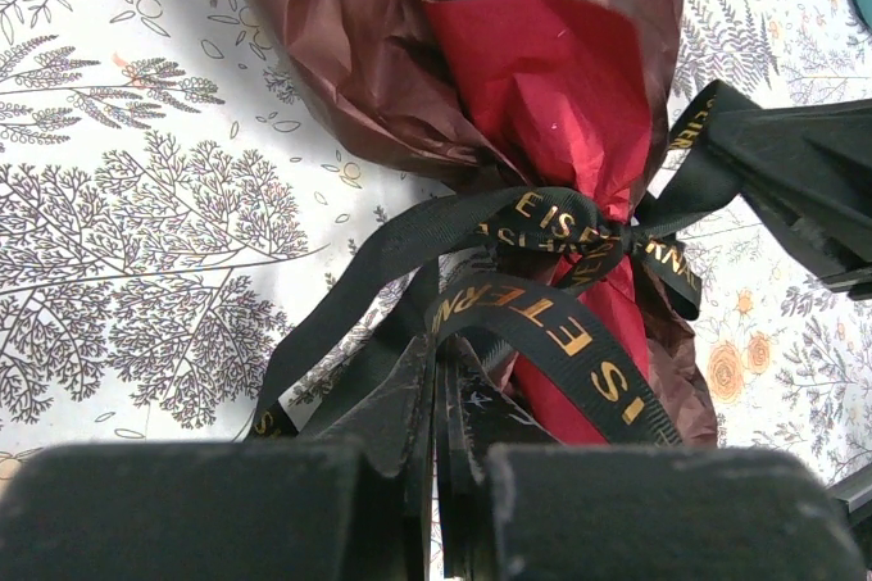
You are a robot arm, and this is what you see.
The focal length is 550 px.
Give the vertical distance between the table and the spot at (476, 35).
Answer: 0.072 meters.
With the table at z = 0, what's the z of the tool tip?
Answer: 0.091 meters.
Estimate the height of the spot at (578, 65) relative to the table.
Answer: 0.089 meters.
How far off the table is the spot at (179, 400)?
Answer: 0.000 meters.
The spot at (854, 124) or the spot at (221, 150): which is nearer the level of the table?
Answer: The spot at (221, 150).
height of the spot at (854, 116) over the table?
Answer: 0.130 meters.
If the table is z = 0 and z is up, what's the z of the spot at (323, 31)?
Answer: 0.049 meters.
